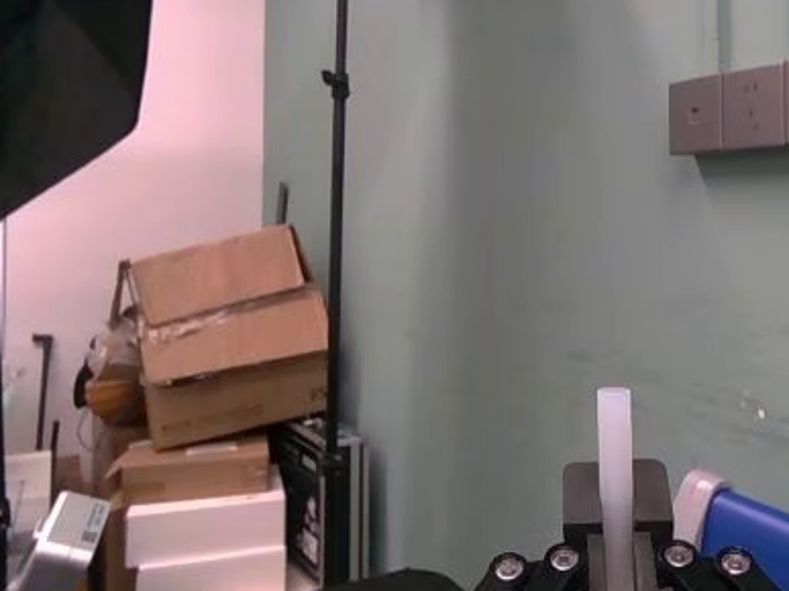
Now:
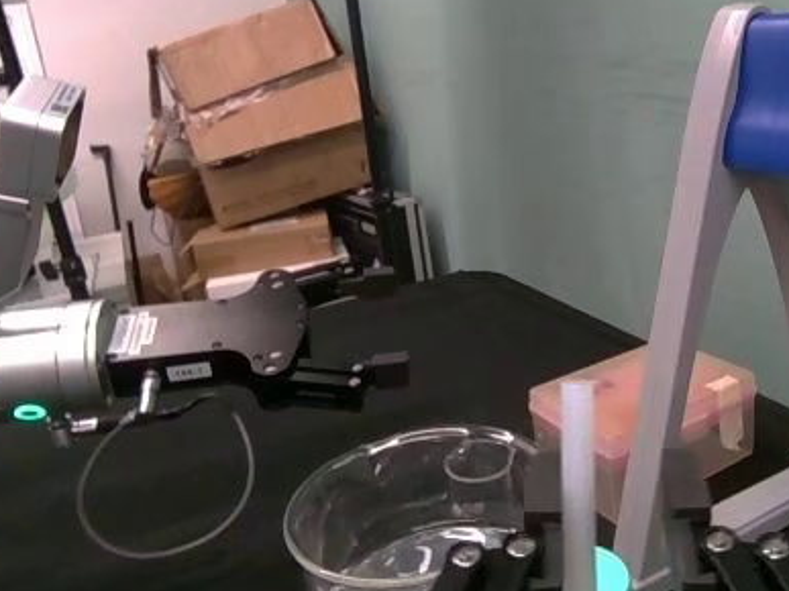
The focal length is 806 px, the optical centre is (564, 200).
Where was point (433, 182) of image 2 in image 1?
[383, 422]
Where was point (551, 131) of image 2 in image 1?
[509, 404]
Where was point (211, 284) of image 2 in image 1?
[133, 511]
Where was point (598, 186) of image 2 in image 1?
[550, 469]
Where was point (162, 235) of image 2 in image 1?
[87, 438]
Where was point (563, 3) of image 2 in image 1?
[535, 288]
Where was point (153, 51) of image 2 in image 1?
[125, 264]
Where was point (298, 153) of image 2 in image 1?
[250, 378]
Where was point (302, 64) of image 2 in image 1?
[270, 289]
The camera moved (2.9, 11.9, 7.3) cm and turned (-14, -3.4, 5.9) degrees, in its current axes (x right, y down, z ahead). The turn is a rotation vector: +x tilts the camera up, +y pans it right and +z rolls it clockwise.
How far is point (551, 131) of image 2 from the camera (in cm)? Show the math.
In image 1: (509, 404)
Lens distortion: small
Without the rotation = (509, 404) rotated by (14, 3.4, -5.9) degrees = (569, 205)
Disparity in y = 205 - 131 = 74 px
Pixels from centre = 205 - 200 = 5 px
Depth = (focal length * move down - pixels from centre * move ahead) / disparity = (806 * 11.9 - 5 * 7.3) / 74 = (9591.4 - 36.5) / 74 = 9554.9 / 74 = 129.1 cm
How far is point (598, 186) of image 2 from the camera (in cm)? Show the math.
In image 1: (550, 469)
Lens distortion: small
Without the rotation = (550, 469) rotated by (14, 3.4, -5.9) degrees = (614, 261)
Disparity in y = 261 - 186 = 75 px
Pixels from centre = 261 - 200 = 61 px
Depth = (focal length * move down - pixels from centre * move ahead) / disparity = (806 * 11.9 - 61 * 7.3) / 75 = (9591.4 - 445.3) / 75 = 9146.1 / 75 = 121.9 cm
